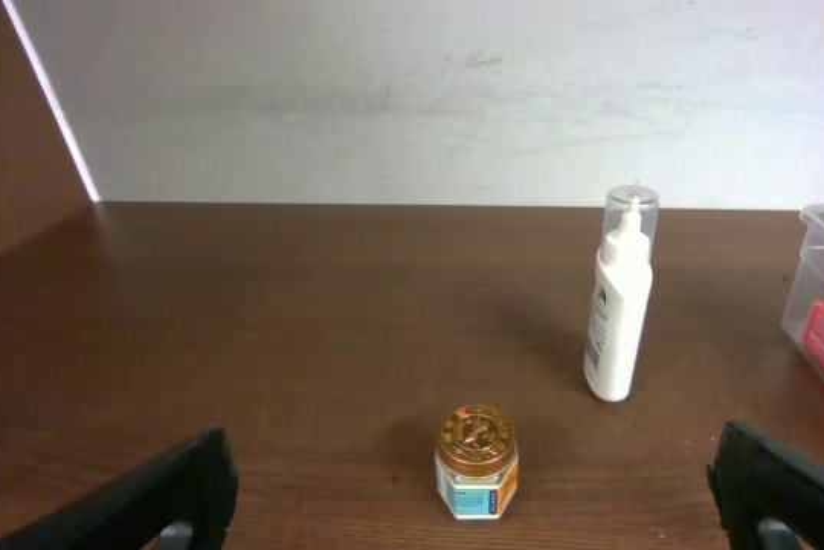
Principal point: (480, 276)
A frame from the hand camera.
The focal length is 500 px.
### Tell me the x, y, z offset in centimeters from the gripper's fingertips to the white squeeze bottle, along camera axes x right, y down, z forward.
(8.6, -3.4, 20.0)

### the fingertips are the origin. camera axes are x right, y down, z forward. where is the small gold-lidded jar, in centimeters?
(-0.2, 5.7, 15.2)

